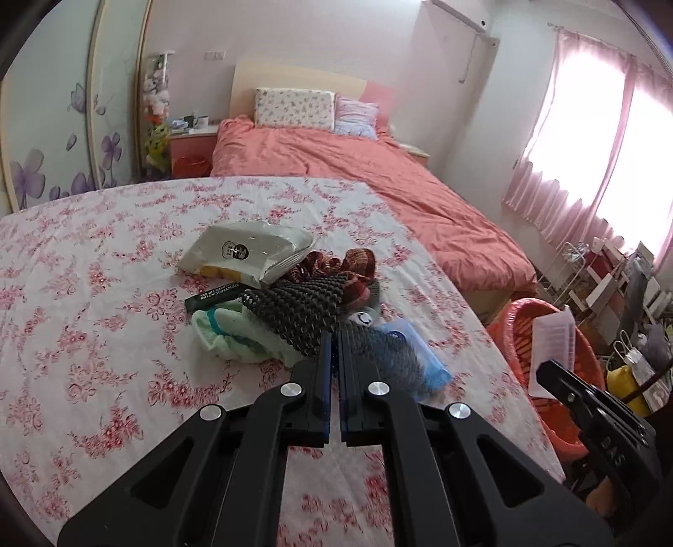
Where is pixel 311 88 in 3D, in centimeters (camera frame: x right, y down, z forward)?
(-20.5, -159.9, 181.8)

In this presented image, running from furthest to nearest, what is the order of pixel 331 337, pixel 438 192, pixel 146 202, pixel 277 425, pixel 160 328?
pixel 438 192 > pixel 146 202 > pixel 160 328 > pixel 331 337 > pixel 277 425

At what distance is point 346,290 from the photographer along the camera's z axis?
0.623ft

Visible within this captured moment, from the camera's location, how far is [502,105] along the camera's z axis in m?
1.978

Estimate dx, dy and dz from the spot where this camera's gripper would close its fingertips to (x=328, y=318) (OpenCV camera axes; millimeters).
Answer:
(-4, -8, 28)

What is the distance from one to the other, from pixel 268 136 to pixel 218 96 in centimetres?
80.8

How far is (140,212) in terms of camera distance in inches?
11.11

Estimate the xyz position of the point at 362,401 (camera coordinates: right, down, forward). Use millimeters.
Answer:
(9, 41, 76)

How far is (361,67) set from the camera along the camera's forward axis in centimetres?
185.3

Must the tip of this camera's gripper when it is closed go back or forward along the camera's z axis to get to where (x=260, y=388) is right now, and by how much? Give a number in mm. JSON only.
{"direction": "forward", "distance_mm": 35}

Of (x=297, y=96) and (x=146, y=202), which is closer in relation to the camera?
(x=146, y=202)

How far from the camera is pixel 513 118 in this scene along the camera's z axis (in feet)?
6.239

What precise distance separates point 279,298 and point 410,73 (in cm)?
286.7

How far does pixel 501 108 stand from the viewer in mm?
1998

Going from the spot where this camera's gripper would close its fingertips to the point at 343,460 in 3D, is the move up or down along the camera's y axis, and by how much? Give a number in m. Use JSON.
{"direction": "down", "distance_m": 0.088}

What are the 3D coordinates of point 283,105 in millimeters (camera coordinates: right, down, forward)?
(-413, -1338, 1724)

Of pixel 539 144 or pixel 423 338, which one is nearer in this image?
pixel 423 338

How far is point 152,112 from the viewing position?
1389mm

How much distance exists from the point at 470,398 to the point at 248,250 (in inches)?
9.49

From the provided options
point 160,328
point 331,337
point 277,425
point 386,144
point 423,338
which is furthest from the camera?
point 386,144

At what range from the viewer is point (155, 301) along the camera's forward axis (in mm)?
193

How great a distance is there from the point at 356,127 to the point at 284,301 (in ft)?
7.416

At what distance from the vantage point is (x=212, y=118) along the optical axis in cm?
177.9

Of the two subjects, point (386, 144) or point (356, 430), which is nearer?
point (356, 430)

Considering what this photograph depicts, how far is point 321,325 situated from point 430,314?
151mm

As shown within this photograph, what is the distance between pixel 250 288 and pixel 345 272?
8.3 cm

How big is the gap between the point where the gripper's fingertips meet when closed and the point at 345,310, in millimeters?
64
